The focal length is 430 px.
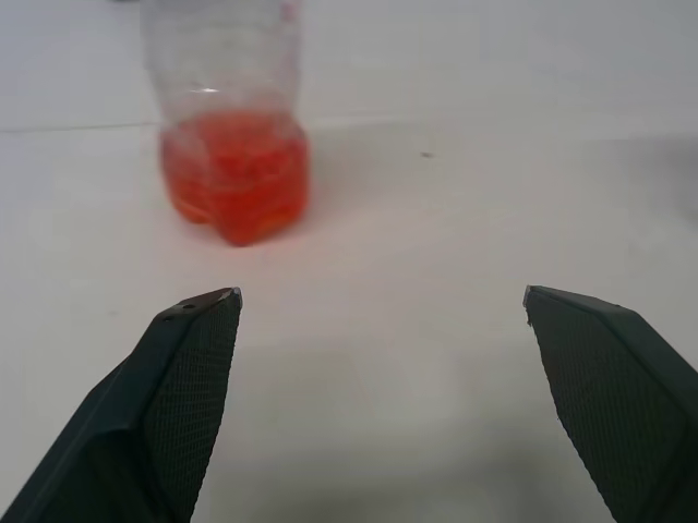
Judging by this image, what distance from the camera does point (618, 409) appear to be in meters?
0.069

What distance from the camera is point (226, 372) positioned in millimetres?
91

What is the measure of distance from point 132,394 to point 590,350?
0.076 metres

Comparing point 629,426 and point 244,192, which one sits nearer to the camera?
point 629,426

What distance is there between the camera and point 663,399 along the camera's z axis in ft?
0.200

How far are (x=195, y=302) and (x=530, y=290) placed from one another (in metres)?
0.075

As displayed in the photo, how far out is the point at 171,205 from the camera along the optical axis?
0.201 metres

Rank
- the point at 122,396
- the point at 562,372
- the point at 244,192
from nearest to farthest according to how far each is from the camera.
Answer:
the point at 122,396
the point at 562,372
the point at 244,192

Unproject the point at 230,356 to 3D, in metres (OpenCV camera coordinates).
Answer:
(-0.026, 0.021, 0.095)

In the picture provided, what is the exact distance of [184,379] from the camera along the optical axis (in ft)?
0.227

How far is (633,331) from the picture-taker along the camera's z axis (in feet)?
0.234

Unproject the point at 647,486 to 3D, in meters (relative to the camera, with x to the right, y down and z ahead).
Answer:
(0.044, 0.033, 0.063)

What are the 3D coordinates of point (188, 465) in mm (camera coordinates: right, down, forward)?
(-27, 33, 70)

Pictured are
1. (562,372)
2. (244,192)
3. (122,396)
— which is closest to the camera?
(122,396)

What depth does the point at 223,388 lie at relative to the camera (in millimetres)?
88

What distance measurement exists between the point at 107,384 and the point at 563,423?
0.083 metres

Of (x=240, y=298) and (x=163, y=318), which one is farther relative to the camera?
(x=240, y=298)

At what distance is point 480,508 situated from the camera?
0.100 meters

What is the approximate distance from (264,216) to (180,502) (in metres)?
0.130

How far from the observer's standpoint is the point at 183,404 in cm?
6.9

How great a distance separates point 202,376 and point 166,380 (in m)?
0.013

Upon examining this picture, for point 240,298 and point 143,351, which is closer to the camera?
point 143,351

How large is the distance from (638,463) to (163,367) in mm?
74
